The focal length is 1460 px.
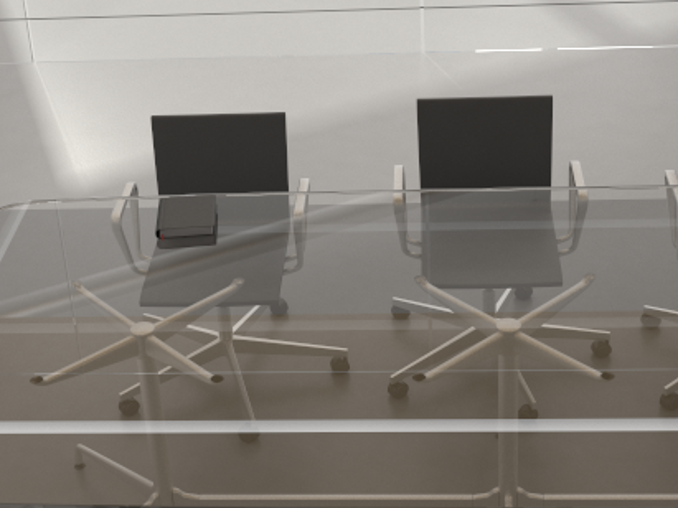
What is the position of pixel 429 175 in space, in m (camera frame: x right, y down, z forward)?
(0.29, -0.25, 4.61)

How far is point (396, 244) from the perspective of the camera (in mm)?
3927

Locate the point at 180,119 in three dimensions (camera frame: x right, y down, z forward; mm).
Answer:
(-492, -418, 4516)

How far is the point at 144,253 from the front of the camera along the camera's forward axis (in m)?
3.96

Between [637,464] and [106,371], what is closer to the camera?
[637,464]

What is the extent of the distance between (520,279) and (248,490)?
3.34 feet

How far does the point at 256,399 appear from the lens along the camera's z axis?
336 centimetres

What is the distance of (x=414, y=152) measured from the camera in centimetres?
599

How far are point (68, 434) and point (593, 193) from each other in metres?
1.66

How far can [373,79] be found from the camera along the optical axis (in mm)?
6642

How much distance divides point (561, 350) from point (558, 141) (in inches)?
105

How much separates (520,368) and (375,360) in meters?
0.34

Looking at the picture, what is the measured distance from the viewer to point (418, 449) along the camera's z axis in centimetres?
318

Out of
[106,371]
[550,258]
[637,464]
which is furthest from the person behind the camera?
[550,258]

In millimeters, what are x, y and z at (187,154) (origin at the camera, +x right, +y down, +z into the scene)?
(-474, -312, 4555)

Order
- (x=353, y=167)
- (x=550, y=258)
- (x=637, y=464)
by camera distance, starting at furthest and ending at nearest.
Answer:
(x=353, y=167) > (x=550, y=258) > (x=637, y=464)

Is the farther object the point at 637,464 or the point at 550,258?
the point at 550,258

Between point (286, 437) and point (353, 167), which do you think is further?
point (353, 167)

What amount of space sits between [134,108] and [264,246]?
2.73 m

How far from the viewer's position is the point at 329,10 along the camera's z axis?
6.80 meters

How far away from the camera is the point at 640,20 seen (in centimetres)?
674

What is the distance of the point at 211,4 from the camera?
681cm

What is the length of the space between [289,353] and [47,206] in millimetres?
1073
